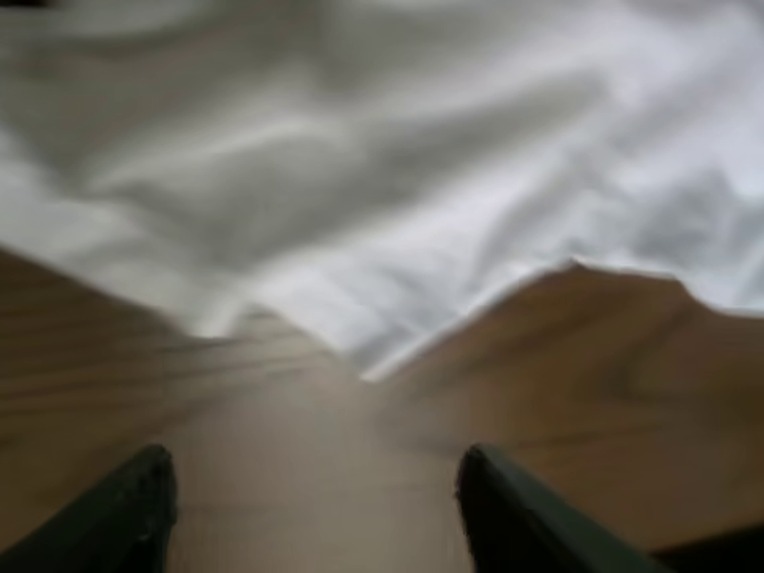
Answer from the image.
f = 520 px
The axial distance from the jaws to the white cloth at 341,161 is 6.7 cm.
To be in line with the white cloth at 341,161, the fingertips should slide 0.7 cm right.
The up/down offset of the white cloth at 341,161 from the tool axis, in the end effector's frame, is 4.2 cm up.
